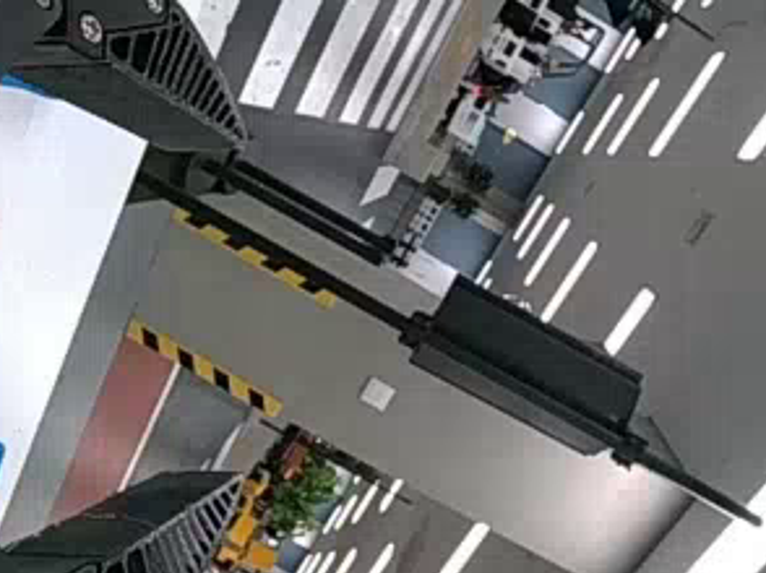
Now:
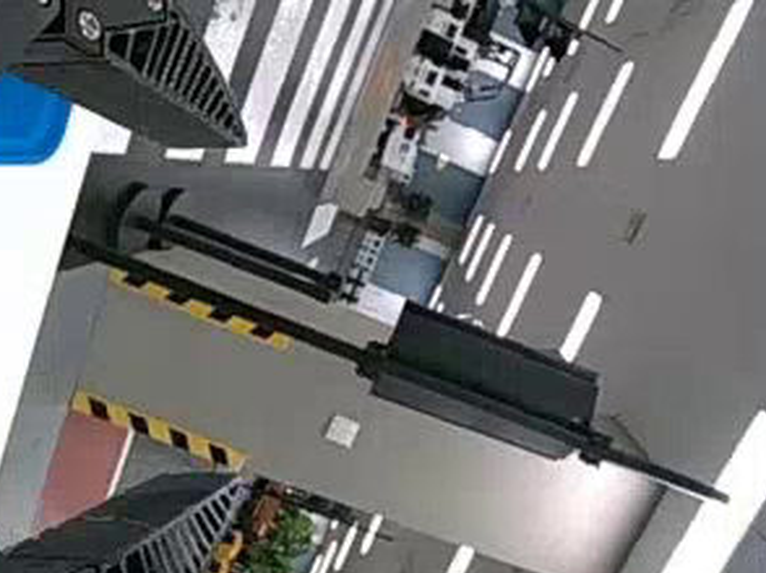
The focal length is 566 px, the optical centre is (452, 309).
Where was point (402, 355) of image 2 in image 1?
[445, 329]
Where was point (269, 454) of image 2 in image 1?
[305, 406]
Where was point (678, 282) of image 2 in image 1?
[739, 291]
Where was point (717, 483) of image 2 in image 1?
[750, 503]
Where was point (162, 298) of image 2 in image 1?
[220, 241]
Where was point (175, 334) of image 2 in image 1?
[228, 278]
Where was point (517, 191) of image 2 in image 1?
[582, 174]
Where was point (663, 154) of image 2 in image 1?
[743, 154]
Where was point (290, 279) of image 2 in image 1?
[343, 237]
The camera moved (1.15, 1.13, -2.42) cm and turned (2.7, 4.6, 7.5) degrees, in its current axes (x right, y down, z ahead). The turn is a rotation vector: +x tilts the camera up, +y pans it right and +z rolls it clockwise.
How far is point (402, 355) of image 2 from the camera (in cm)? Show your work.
Same point in image 1: (445, 329)
Lens distortion: small
Without the rotation = (445, 329) rotated by (-2.7, -4.6, -7.5) degrees = (404, 360)
Shift in y = 360 - 355 = 5 px, too small to triangulate
Estimated depth ~ 175.1 cm
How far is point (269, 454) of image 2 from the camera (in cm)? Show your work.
Same point in image 1: (305, 406)
Lens distortion: small
Without the rotation = (305, 406) rotated by (-2.7, -4.6, -7.5) degrees = (270, 458)
Shift in y = 458 - 454 = 4 px, too small to triangulate
Estimated depth ~ 251.2 cm
